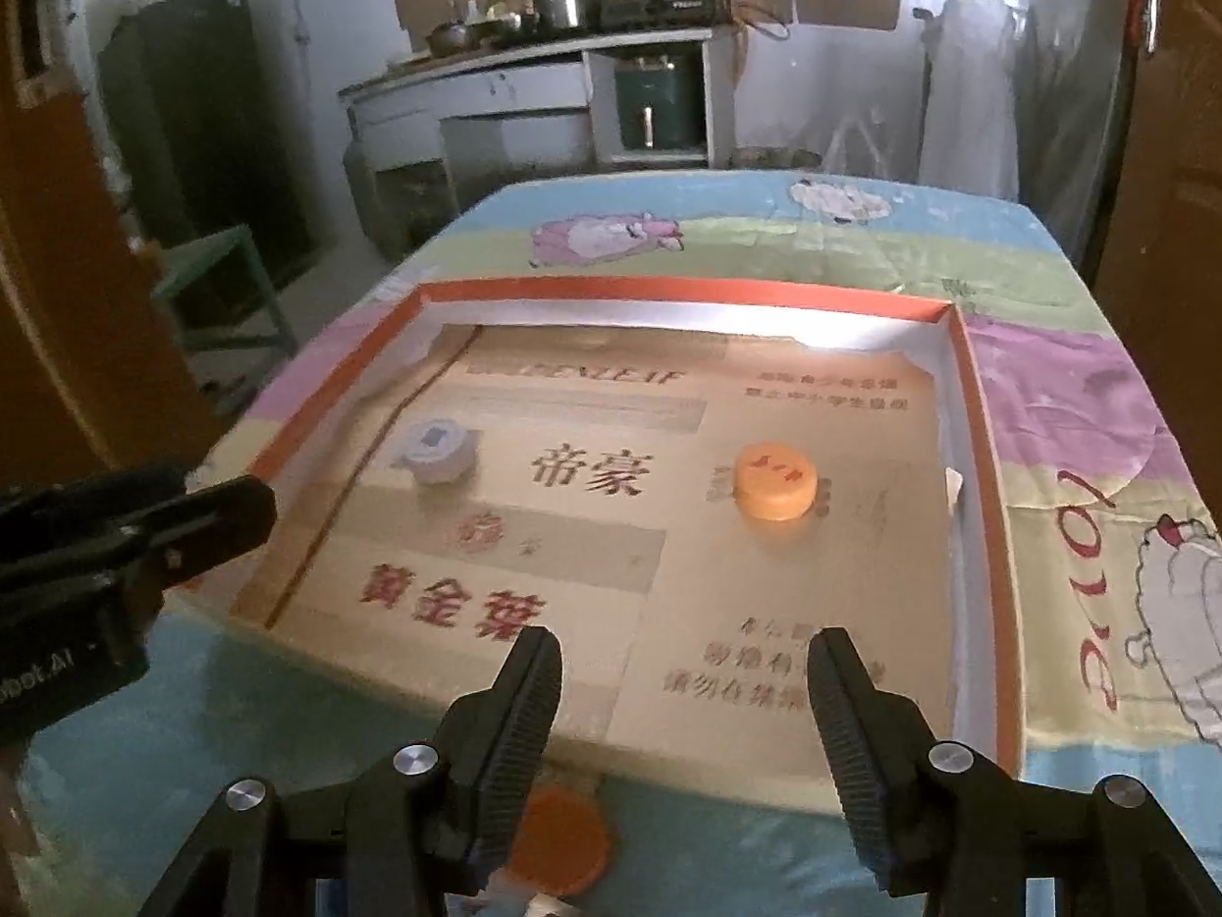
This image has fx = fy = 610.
<question>If someone said the white round cap seen at [434, 451] is nearer the camera than the orange disc seen at [558, 838], would they be wrong or right?</question>
<answer>Wrong</answer>
<question>If a fog effect that thickens with distance were added to this image, which of the orange disc seen at [558, 838] or the white round cap seen at [434, 451] would stay more clearly visible?</question>
<answer>The orange disc</answer>
<question>Passing an item from the spot of the orange round cap seen at [776, 482] to the spot of the white round cap seen at [434, 451], which image direction does it move: right or left?</question>
<answer>Left</answer>
<question>One statement says the shallow orange-rimmed cardboard tray seen at [979, 440] is right of the image centre; another says it is left. Which should be accepted, the second or the first?</question>
<answer>The first</answer>
<question>If the camera photo were rotated 360 degrees, which side of the white round cap seen at [434, 451] would the orange round cap seen at [776, 482] appear on: left or right?</question>
<answer>Right</answer>
<question>If someone accidentally deleted half the image and the part of the shallow orange-rimmed cardboard tray seen at [979, 440] survived, which half went, right or left?</question>
<answer>Left</answer>
